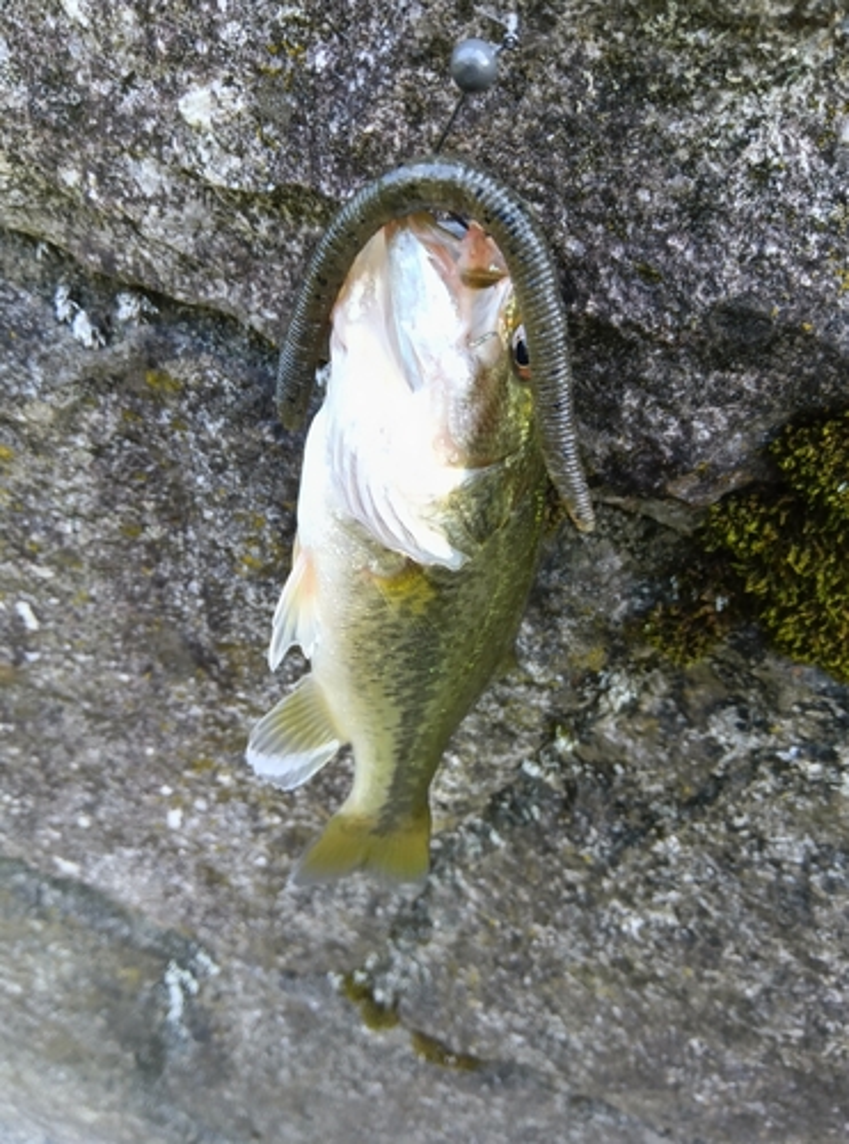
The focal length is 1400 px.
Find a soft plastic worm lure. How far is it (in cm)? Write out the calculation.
Position in the image: (525, 280)
Edge pixels: (342, 211), (593, 518)
Size in pixels = sqrt((593 - 342)^2 + (518 - 211)^2) = 397 px
Actual size: about 7.5 cm
Depth = focal length * actual size / size in pixels = 1400 * 7.5 / 397 = 26.4 cm
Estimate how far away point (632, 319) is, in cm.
30.6
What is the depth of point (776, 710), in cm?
38.0
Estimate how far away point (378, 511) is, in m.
0.307
